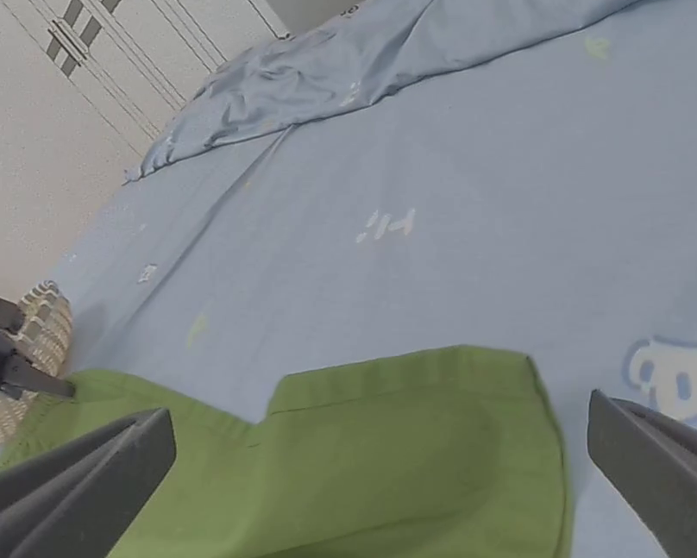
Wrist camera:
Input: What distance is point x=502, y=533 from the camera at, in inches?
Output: 6.0 in
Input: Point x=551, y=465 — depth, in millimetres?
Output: 157 mm
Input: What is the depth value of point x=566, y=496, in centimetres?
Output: 14.9 cm
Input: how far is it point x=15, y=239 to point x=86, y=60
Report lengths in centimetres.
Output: 140.0 cm
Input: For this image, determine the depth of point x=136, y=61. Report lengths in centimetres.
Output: 160.1 cm
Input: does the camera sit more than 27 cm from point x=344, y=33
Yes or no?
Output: yes
